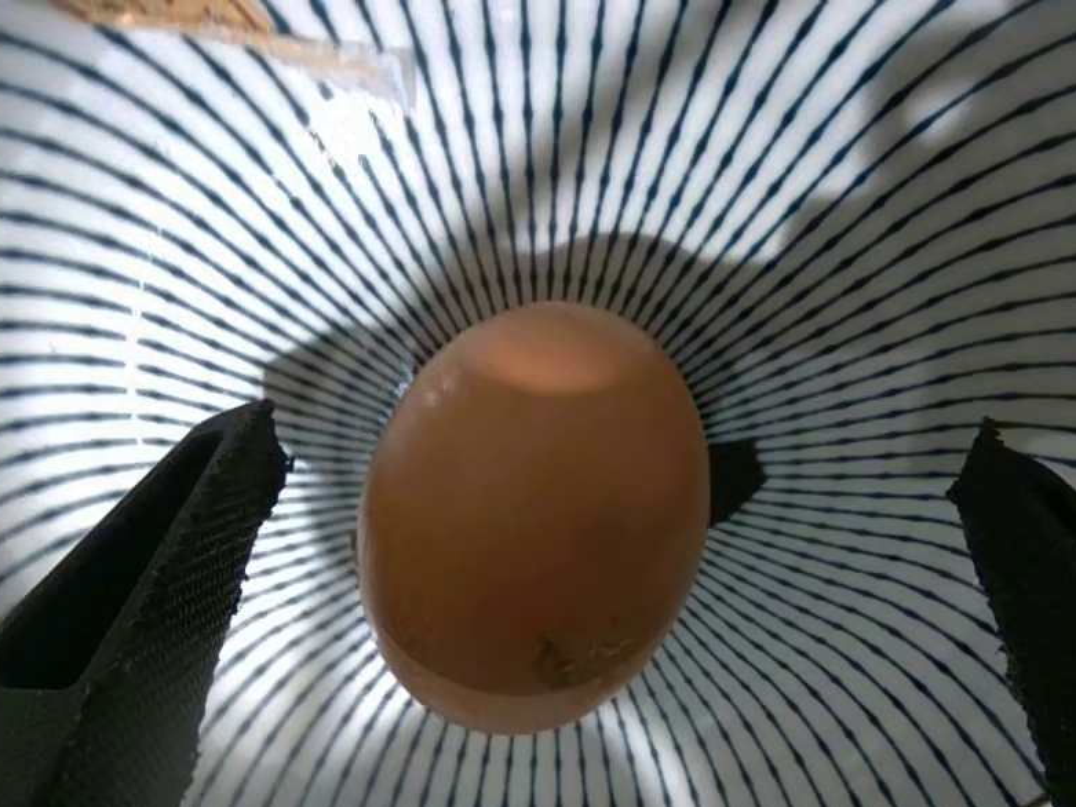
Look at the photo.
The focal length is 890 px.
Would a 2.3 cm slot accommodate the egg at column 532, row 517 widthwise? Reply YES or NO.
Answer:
NO
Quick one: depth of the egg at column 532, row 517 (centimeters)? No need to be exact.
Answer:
10
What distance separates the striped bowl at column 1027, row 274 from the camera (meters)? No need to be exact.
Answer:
0.11
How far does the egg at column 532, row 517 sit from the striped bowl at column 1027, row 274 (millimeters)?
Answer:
71
